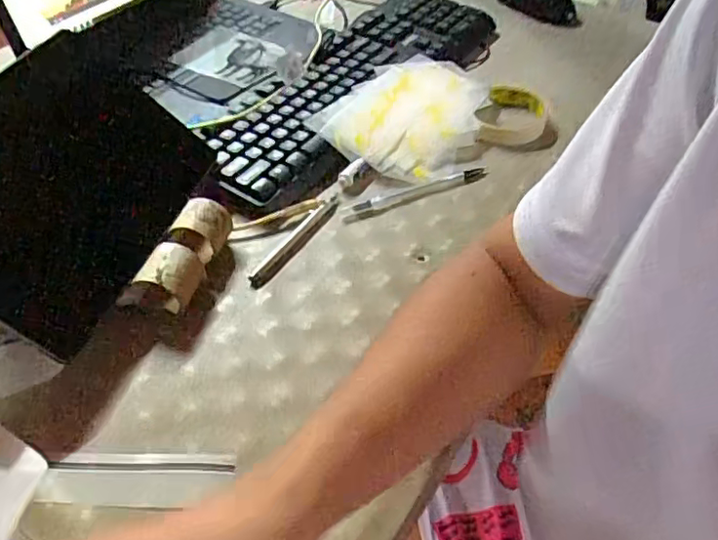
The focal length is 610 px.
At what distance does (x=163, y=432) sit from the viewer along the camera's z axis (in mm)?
398

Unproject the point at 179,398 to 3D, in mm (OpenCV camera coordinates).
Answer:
(-126, 90, 418)

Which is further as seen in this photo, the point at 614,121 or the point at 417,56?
the point at 417,56

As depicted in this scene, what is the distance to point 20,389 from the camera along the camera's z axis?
1.360ft

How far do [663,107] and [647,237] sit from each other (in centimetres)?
5.8

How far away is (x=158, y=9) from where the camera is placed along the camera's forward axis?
79.7 centimetres

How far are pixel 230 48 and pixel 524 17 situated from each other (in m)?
0.387

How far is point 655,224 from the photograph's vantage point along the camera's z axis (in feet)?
0.864

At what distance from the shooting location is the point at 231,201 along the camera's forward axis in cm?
55.7

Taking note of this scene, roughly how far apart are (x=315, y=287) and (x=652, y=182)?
0.280 metres

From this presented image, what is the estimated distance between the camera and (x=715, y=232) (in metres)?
0.248

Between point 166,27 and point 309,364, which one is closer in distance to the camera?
point 309,364

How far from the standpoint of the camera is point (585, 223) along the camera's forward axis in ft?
1.009

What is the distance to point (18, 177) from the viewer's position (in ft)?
1.527

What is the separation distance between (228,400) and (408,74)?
17.09 inches

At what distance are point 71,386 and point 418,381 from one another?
0.850 ft

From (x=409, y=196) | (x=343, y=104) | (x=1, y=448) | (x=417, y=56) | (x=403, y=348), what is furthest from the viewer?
(x=417, y=56)

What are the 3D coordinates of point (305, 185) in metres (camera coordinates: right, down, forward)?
(-0.051, -0.080, 0.575)

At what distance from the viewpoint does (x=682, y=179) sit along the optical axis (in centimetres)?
25.0

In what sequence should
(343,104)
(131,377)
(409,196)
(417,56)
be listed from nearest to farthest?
1. (131,377)
2. (409,196)
3. (343,104)
4. (417,56)

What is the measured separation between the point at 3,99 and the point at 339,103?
0.314 m

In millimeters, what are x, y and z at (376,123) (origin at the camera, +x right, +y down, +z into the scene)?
(17, -148, 619)

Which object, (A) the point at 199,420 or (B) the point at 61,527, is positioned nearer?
(B) the point at 61,527
